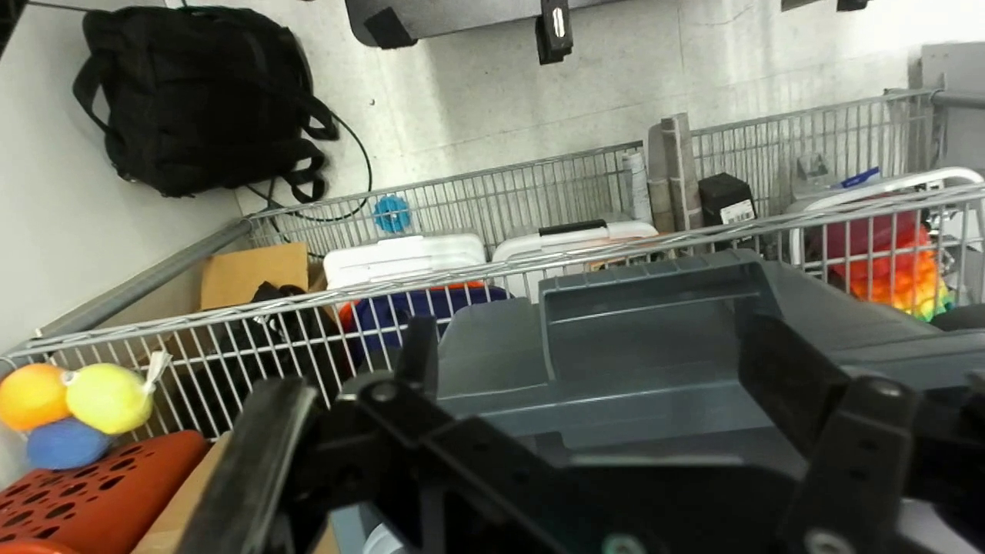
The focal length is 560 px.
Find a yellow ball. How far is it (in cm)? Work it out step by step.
Pixel: (111, 405)
Edges: (94, 428), (124, 369)
Span in pixels = sqrt((124 - 94)^2 + (428 - 369)^2) = 66 px
Real span ≈ 6.7 cm
Distance from the camera = focal length * real span / span in pixels = 560 * 6.7 / 66 = 56.8 cm
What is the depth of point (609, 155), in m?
1.123
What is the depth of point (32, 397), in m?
0.607
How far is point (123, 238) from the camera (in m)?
0.908
